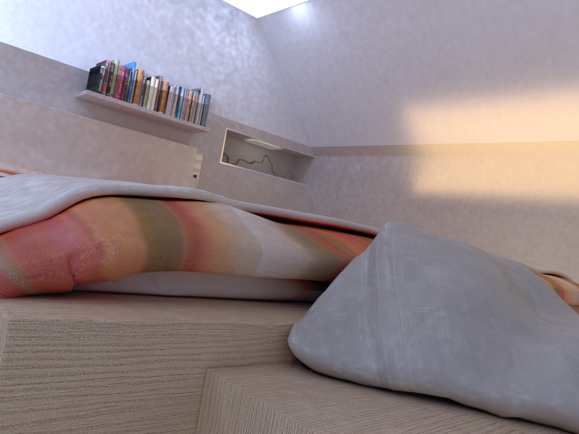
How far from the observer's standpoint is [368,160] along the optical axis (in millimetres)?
4272

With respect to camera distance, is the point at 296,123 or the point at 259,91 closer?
the point at 259,91

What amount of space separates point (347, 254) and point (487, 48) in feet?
8.78

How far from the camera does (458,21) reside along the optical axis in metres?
3.05

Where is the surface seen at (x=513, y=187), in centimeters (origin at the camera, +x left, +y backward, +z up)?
(-147, -330, 20)

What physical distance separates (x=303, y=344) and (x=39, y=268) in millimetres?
311

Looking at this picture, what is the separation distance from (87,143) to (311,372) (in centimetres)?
308

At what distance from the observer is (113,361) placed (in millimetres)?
501

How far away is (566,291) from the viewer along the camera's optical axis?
149cm

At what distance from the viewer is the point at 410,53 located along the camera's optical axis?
341 cm

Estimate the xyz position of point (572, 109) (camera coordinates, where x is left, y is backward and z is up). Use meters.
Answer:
(-1.63, -2.89, 0.62)

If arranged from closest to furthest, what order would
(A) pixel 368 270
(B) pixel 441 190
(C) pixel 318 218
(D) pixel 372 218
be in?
(A) pixel 368 270 < (C) pixel 318 218 < (B) pixel 441 190 < (D) pixel 372 218

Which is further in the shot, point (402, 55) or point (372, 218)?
point (372, 218)

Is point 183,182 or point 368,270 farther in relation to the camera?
point 183,182

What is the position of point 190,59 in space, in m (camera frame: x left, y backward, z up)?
(0.76, -3.85, 1.21)

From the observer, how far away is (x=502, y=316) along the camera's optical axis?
656 millimetres

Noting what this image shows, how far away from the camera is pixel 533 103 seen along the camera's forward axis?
303 centimetres

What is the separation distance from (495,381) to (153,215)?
1.50 ft

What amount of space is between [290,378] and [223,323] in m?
0.10

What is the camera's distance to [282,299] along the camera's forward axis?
0.82m

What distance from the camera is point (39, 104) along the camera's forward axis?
3100mm

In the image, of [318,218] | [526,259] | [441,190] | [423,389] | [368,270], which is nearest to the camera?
[423,389]

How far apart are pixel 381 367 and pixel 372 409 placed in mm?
71
